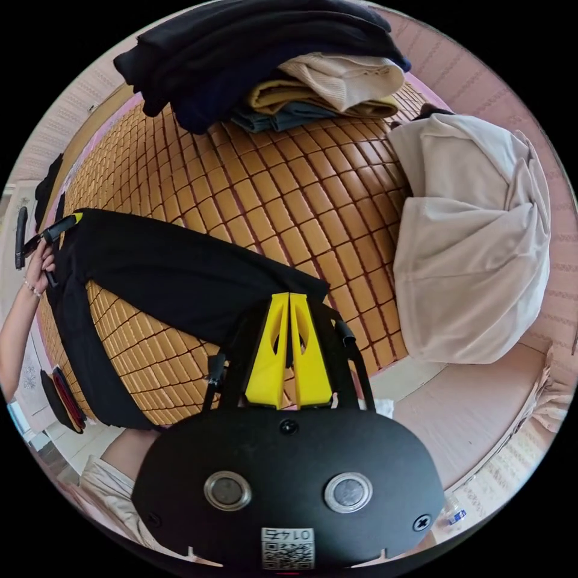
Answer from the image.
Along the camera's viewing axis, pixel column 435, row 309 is 15.1 cm out.
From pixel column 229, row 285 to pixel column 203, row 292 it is 3.7 cm.
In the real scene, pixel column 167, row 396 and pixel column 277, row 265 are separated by 28.9 cm, point to point.
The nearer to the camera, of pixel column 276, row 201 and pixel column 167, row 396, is pixel column 276, row 201.
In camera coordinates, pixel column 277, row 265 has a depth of 18.9 cm.
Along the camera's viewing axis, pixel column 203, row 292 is 19.6 cm out.
